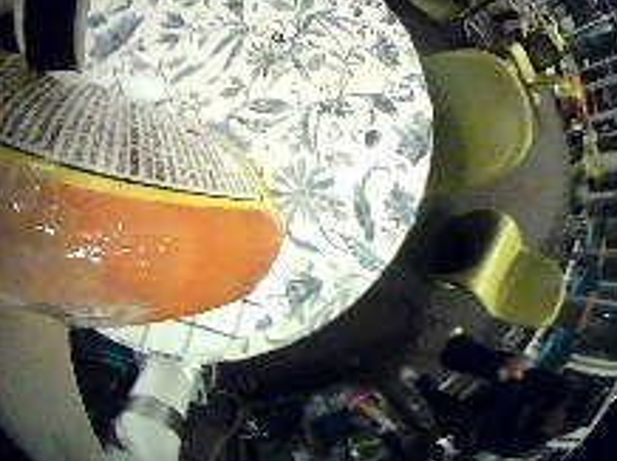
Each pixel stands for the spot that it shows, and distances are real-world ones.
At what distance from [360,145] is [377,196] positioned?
0.089 metres

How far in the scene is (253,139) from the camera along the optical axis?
0.284m

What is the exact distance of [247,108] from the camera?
274mm

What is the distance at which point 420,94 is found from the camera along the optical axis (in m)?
0.341

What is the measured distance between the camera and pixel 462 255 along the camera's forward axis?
1.229m

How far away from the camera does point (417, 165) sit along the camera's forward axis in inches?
14.06

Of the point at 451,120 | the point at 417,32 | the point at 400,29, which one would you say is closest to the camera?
the point at 400,29

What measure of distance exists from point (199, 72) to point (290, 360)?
1456 millimetres

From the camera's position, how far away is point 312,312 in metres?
0.345

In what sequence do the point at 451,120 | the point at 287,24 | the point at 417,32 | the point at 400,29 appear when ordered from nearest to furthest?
the point at 287,24 → the point at 400,29 → the point at 451,120 → the point at 417,32

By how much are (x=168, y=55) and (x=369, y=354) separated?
5.799 ft

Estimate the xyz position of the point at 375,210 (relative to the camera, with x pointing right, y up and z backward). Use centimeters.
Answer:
(11.0, 3.0, -34.7)

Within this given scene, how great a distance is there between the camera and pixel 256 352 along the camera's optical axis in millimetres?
336

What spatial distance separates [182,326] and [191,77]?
0.361 meters

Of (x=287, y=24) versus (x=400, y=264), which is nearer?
(x=287, y=24)

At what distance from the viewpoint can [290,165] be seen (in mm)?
303

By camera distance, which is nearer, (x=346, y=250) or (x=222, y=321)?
(x=222, y=321)

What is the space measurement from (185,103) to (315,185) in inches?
9.39

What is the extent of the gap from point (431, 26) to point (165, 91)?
2.315m

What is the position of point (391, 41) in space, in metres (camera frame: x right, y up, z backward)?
(0.184, 0.378, -0.311)

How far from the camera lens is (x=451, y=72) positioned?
18.81 inches

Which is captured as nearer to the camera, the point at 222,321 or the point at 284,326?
the point at 222,321

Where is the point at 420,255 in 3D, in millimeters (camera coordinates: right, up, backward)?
(751, -198, -1378)
